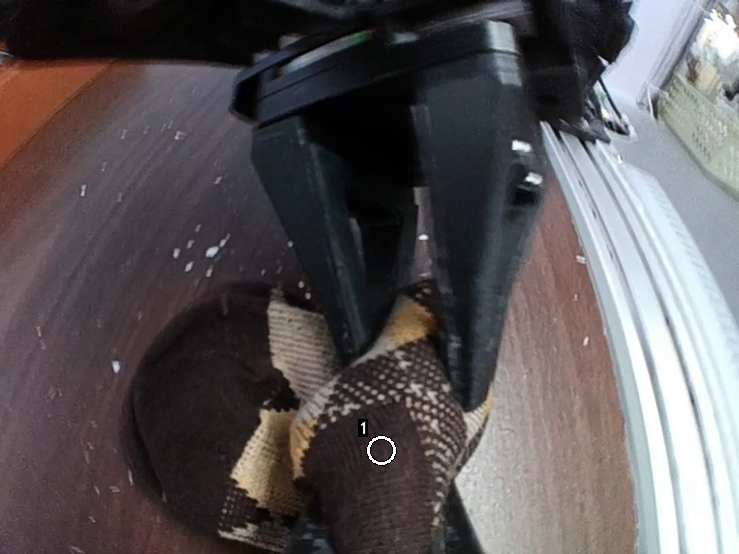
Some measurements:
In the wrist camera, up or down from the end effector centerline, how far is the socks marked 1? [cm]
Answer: Up by 3.0 cm
